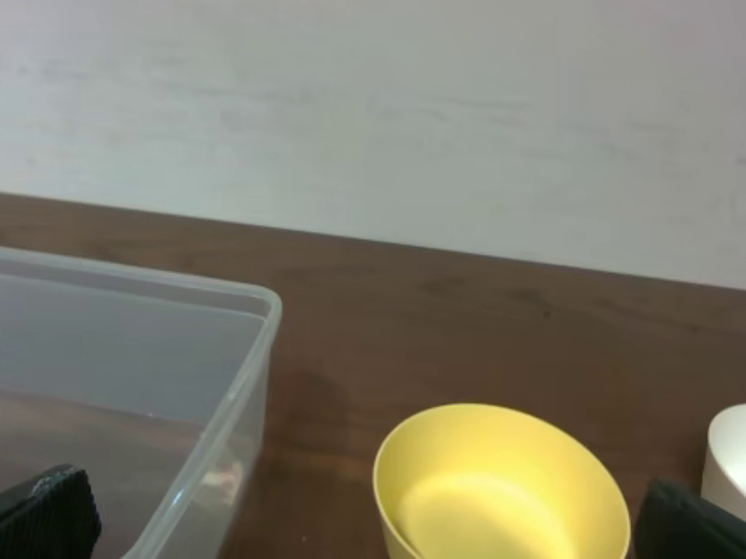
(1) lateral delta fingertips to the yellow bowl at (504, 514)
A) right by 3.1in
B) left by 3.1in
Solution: A) right by 3.1in
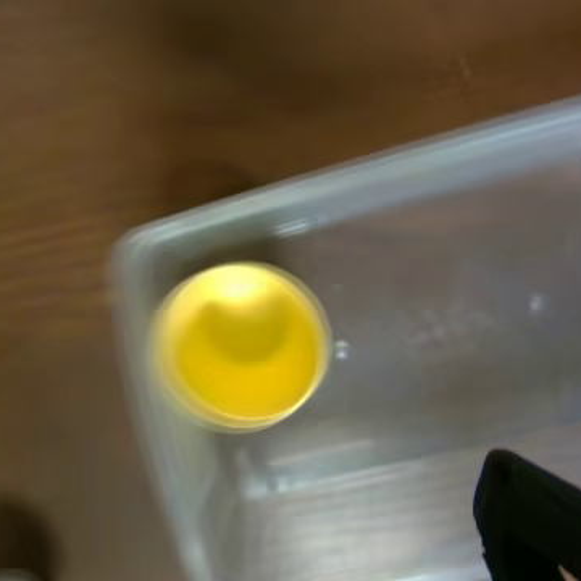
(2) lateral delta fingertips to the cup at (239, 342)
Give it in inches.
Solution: right by 0.5in
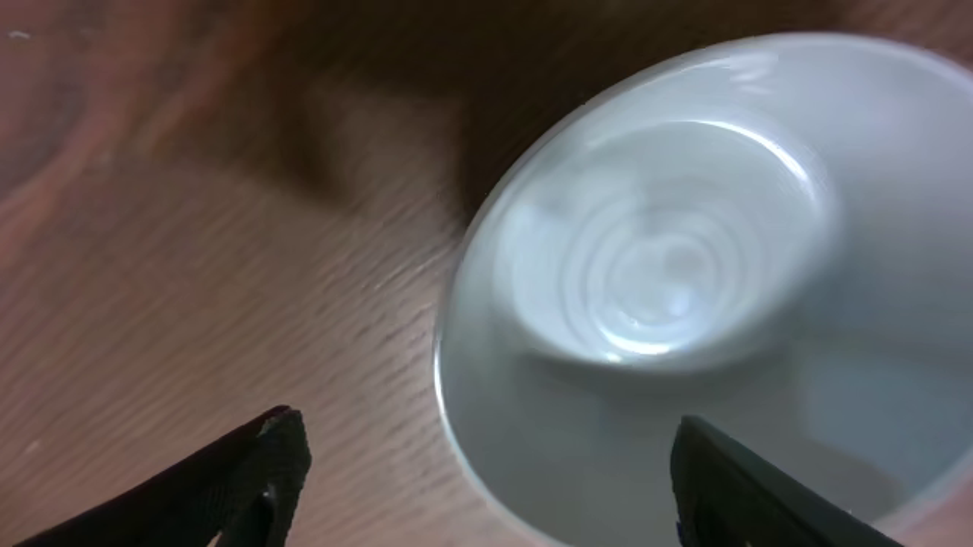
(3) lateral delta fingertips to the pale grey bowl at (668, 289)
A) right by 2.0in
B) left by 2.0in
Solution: A) right by 2.0in
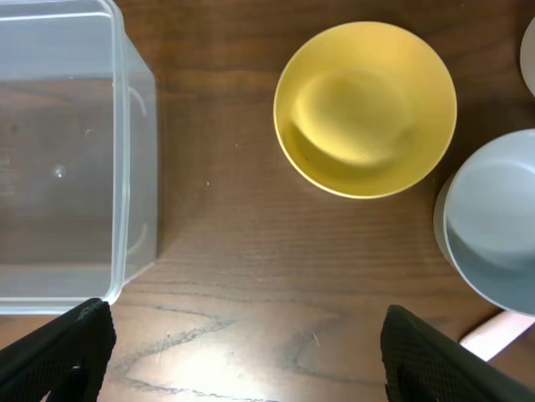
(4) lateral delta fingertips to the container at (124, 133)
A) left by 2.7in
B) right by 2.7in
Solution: A) left by 2.7in
